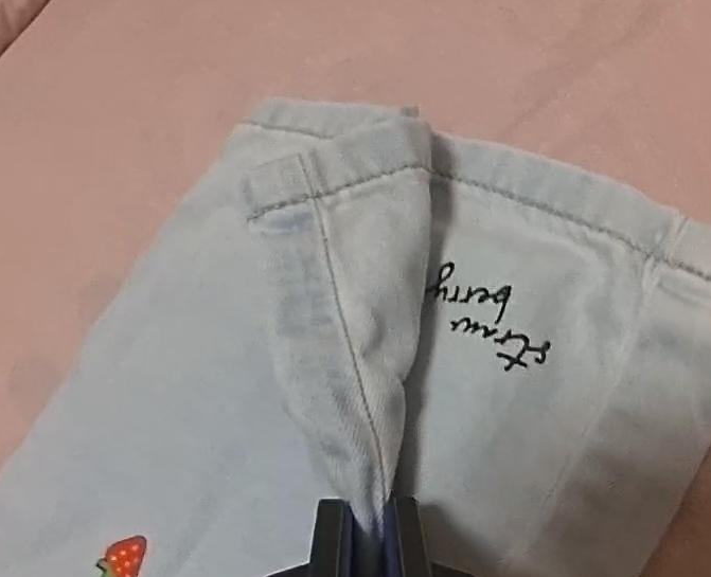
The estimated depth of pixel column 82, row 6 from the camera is 43.6 cm.
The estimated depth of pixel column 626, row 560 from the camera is 11.1 cm.
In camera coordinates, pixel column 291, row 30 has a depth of 26.1 cm.
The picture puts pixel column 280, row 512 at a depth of 14.7 cm.
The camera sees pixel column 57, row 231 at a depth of 27.8 cm.
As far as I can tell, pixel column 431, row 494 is 12.7 cm from the camera.
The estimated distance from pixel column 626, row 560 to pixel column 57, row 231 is 26.4 cm.
